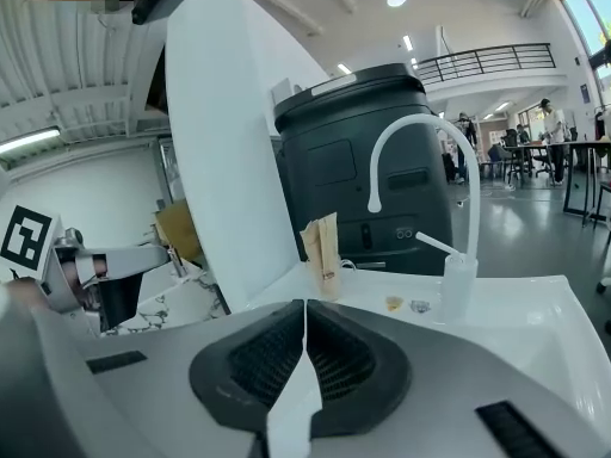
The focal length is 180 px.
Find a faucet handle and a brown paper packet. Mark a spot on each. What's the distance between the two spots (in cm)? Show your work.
Faucet handle: pixel (436, 245), depth ≈ 25.5 cm
Brown paper packet: pixel (325, 252), depth ≈ 35.4 cm
Difference in the image plane ≈ 17.6 cm
Depth difference = 35.4 - 25.5 = 9.9 cm
Distance = sqrt(difference in the image plane^2 + depth difference^2) = sqrt(17.6^2 + 9.9^2) = 20.2 cm
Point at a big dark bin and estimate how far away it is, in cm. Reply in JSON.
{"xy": [356, 174], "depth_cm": 52.1}
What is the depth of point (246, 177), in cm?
50.6
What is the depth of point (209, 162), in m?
0.436
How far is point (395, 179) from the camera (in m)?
0.480
